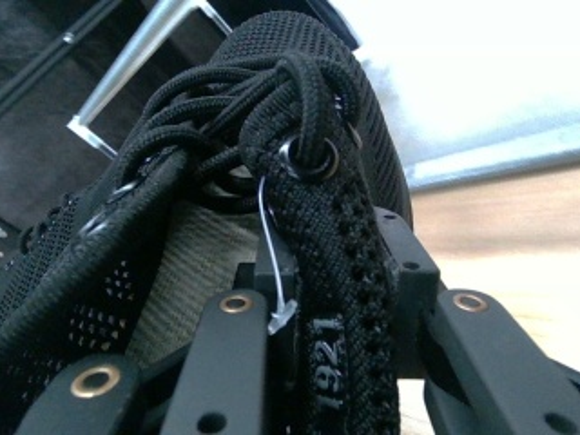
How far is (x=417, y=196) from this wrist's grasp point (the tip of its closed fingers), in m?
0.187

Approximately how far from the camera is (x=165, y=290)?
0.109 m

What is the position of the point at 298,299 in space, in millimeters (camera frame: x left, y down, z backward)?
(-2, 16, -78)

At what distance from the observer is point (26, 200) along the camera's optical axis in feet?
3.852

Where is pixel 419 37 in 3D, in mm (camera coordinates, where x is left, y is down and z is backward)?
(-140, -195, -423)

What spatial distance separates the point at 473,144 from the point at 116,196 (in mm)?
247

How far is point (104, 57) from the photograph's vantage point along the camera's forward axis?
133.3 centimetres

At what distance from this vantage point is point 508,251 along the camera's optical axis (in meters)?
0.205

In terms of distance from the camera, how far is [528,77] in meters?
0.271

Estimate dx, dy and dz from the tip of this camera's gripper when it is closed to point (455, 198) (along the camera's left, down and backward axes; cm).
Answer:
(-9.7, -2.1, -14.1)

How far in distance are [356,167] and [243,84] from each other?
37mm

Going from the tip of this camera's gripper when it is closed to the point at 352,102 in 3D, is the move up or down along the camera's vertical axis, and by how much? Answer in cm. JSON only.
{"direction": "up", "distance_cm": 3.5}

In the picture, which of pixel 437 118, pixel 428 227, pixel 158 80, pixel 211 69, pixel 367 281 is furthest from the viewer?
pixel 158 80

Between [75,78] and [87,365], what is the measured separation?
4.756 ft

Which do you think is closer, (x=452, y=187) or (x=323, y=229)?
(x=323, y=229)

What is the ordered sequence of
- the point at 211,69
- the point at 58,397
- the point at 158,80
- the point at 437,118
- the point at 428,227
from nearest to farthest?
the point at 58,397, the point at 211,69, the point at 428,227, the point at 437,118, the point at 158,80

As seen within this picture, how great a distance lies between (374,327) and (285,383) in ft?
0.066

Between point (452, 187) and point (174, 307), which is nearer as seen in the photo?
point (174, 307)

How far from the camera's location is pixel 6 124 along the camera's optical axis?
3.738 ft

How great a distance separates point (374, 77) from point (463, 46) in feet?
0.358

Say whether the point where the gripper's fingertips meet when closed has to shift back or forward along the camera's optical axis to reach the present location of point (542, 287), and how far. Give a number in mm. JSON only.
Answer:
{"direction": "forward", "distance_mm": 69}

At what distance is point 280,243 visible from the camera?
8.4cm

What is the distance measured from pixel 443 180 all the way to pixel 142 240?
0.226 metres

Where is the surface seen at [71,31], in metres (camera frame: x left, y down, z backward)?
(0.690, -0.588, -1.243)

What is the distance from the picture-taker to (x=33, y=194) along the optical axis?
1.184 m

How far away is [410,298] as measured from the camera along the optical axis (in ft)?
0.257
